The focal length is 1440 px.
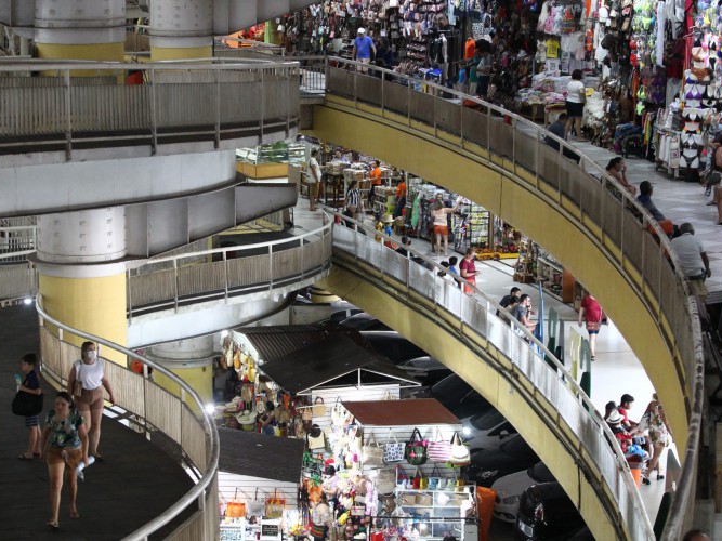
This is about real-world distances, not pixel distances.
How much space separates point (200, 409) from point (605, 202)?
7.73m

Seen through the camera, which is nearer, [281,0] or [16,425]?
[16,425]

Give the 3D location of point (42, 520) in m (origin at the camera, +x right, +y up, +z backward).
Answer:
(-2.88, -2.27, -13.03)

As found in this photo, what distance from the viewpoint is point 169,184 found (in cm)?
1910

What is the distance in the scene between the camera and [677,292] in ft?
47.8

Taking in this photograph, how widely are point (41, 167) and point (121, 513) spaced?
204 inches

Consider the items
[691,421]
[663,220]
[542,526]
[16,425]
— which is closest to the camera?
[691,421]

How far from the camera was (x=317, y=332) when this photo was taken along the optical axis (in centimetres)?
2886

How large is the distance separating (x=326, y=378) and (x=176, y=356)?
19.8 feet

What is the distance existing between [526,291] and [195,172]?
12.8 m

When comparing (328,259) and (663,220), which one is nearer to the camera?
(663,220)

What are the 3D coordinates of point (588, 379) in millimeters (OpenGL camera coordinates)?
(3474, -1662, -22027)

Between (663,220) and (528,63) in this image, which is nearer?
(663,220)

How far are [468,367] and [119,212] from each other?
8.07m

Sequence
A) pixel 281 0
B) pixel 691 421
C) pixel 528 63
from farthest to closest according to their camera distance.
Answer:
pixel 528 63 → pixel 281 0 → pixel 691 421

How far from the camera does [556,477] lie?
69.2 feet

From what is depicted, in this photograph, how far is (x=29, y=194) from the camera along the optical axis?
16801mm

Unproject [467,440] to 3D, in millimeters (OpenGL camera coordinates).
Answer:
(2091, -3361, -28420)

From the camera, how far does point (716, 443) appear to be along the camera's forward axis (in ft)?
39.1

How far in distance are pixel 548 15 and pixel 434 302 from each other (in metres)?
10.1

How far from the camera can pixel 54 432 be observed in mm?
12644

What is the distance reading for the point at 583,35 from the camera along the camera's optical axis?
32.9m

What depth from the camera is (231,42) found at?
40723 millimetres
